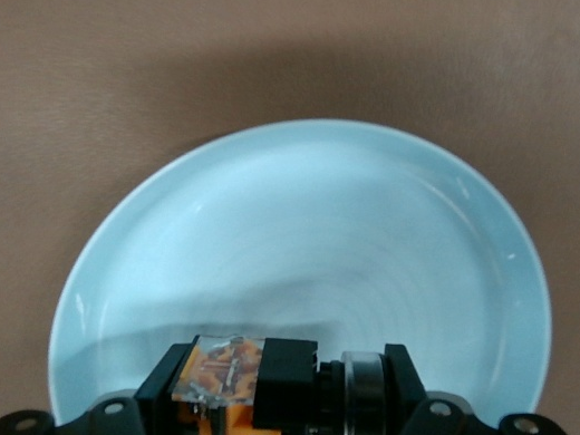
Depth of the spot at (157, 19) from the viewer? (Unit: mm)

146mm

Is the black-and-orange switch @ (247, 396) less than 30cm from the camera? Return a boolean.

True

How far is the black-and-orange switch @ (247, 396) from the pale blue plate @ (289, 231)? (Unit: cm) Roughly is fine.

6cm

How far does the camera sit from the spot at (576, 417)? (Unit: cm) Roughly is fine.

20cm

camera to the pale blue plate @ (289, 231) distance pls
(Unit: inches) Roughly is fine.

6in

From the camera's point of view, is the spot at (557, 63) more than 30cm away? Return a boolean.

False

